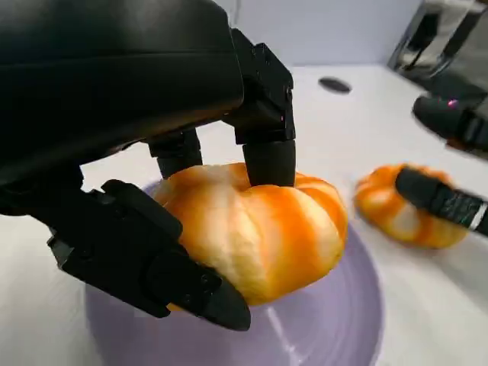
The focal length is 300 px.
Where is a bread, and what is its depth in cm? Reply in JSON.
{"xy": [378, 201], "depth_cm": 28.1}
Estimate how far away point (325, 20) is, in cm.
48.6
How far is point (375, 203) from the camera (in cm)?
28.3
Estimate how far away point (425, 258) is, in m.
0.28
